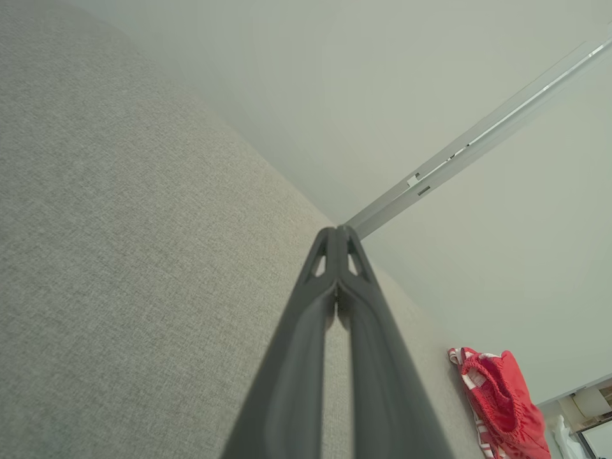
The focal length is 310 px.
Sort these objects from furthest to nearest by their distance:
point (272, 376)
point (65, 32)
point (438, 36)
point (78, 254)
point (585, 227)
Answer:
point (585, 227)
point (438, 36)
point (65, 32)
point (78, 254)
point (272, 376)

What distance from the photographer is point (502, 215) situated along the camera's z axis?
2.357 feet

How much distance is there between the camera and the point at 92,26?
1.144ft

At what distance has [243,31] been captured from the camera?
57.1cm

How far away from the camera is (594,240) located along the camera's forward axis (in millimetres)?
718

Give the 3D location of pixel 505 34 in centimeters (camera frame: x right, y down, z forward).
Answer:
(36.5, -35.7, 52.9)

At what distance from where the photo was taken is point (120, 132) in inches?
10.51

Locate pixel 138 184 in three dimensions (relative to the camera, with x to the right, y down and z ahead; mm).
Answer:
(-132, -35, 248)

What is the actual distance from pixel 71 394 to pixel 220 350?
0.087 m

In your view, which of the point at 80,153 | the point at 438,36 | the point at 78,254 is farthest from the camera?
the point at 438,36

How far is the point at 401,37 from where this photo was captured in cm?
55.3

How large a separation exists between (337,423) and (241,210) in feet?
0.707

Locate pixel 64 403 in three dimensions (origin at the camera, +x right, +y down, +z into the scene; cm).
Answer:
(-11.4, 8.3, 14.9)

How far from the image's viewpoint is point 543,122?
2.001ft

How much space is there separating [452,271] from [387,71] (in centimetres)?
53.3

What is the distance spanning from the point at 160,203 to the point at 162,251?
0.154 ft

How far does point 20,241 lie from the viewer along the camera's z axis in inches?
6.64

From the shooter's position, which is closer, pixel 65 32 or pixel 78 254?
pixel 78 254

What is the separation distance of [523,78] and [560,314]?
2.225 ft

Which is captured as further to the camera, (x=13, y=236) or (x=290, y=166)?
(x=290, y=166)

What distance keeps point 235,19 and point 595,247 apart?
975mm

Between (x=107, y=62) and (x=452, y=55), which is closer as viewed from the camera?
(x=107, y=62)

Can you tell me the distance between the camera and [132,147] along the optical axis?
0.268 meters
